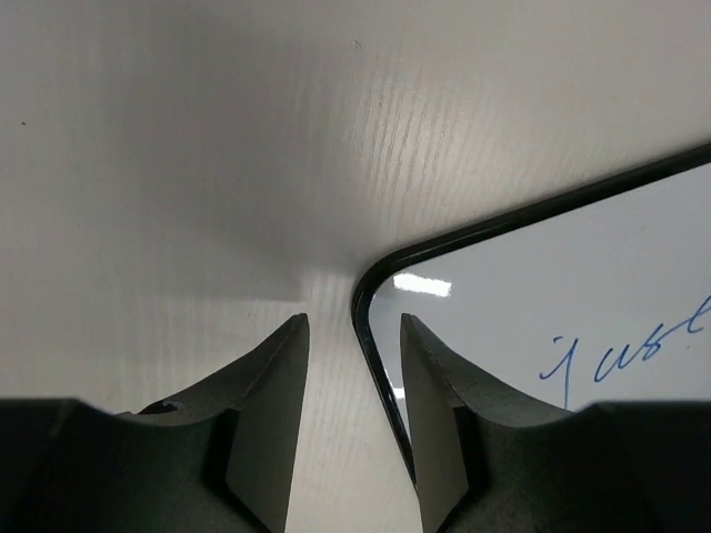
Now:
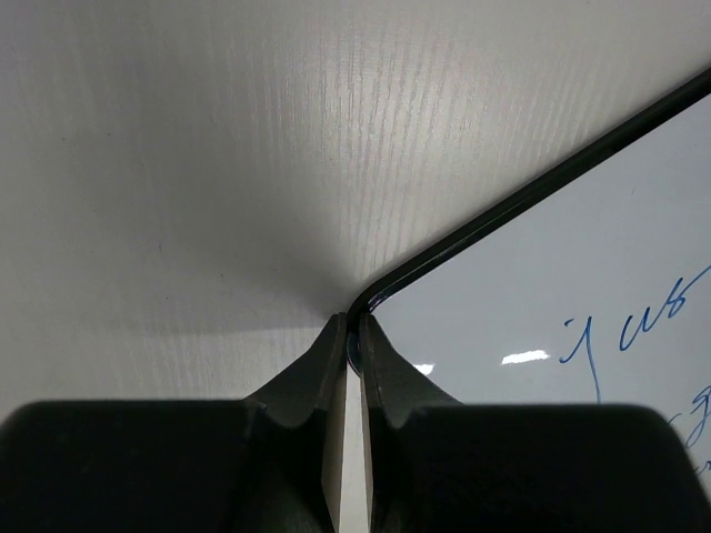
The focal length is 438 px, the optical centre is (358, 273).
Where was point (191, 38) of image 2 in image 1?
[319, 120]
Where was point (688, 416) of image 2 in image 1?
hidden
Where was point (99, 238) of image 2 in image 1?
[206, 260]
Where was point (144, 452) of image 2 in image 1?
on the gripper
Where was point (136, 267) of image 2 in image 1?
[229, 287]
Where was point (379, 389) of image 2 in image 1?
on the gripper
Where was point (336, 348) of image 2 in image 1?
on the gripper
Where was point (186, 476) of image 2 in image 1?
on the gripper
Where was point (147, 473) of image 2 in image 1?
on the gripper
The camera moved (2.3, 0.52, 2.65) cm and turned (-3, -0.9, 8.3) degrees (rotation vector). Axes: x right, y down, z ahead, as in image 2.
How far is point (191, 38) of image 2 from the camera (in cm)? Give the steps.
Match in image 1: (319, 120)
Lens distortion: small
Corrected for the turn = (319, 120) rotated by (3, 0.9, -8.3) degrees = (301, 101)
Shift in x = 301 − 191 = 110 px
Pixels from centre = 301 − 358 = -57 px
Depth = (focal length × move right − pixels from centre × move ahead) / shift = (438 × 2.3 − (-57) × 2.65) / 110 = (1007.4 − (-151.05)) / 110 = 1158.45 / 110 = 10.5 cm
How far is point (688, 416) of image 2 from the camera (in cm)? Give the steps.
Match in image 1: hidden, so can't triangulate
Estimated depth ≈ 23.1 cm
